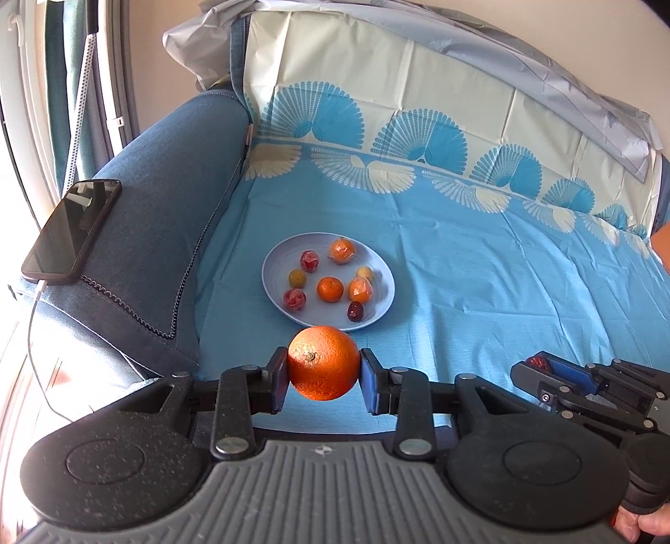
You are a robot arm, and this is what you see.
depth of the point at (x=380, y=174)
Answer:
approximately 74.2 centimetres
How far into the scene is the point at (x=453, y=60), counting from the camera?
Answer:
approximately 60.3 centimetres
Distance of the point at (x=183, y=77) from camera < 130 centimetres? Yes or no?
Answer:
yes
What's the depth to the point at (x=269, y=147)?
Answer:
approximately 72.1 centimetres
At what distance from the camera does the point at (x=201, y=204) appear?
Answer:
approximately 44.9 centimetres
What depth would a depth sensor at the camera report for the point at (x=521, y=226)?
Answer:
approximately 69.6 centimetres
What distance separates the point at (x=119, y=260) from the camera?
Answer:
approximately 27.0 centimetres
